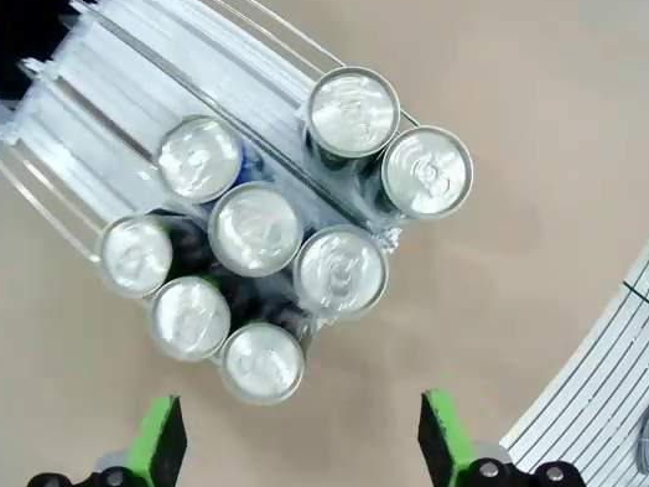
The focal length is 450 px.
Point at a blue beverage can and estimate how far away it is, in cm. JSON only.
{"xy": [203, 159], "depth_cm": 24.2}
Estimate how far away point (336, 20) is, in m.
0.363
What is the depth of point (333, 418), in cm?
40.1
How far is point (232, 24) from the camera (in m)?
0.364
